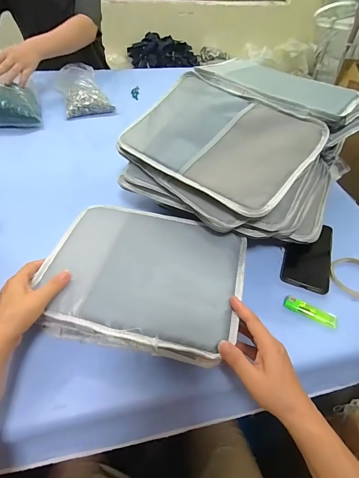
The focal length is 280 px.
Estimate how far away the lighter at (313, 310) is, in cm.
45.0
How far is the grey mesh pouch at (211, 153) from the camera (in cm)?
48.4
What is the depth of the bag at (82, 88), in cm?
91.8
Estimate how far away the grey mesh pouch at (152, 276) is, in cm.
42.8
